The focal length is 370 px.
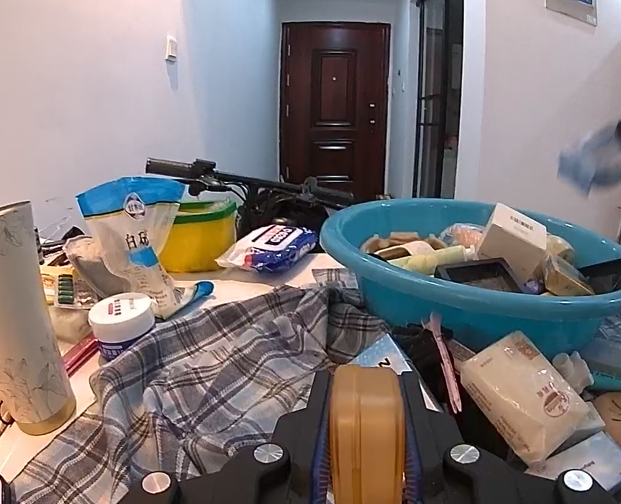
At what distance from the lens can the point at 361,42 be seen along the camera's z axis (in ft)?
11.968

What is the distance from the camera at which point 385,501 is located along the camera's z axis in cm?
8.7

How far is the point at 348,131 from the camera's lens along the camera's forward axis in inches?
158.13

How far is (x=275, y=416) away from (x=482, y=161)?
157.1 cm

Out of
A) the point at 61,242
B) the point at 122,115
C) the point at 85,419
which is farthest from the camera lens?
the point at 122,115

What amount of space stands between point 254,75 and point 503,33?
1.865m

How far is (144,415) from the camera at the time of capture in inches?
9.42

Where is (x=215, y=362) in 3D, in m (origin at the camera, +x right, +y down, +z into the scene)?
(-0.087, 0.096, 0.316)

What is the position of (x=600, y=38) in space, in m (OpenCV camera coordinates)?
(1.364, -1.132, 1.210)

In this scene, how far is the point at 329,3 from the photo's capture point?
349.6 centimetres

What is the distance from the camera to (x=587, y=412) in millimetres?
161

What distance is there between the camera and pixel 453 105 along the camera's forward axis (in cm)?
215.6

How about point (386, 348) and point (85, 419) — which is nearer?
point (386, 348)

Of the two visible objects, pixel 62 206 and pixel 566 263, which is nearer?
pixel 566 263

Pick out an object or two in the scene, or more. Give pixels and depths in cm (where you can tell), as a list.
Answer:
- tall white flask (8,319)
- plaid cloth (221,362)
- tissue pack (530,398): 16.8 cm
- blue-white bag (142,241): 36.7 cm
- orange plastic case (366,453): 8.9 cm
- wipes pack (275,247): 52.9 cm

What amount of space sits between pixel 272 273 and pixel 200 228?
0.399ft

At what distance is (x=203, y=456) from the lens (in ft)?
0.662

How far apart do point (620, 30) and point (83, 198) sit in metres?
2.265
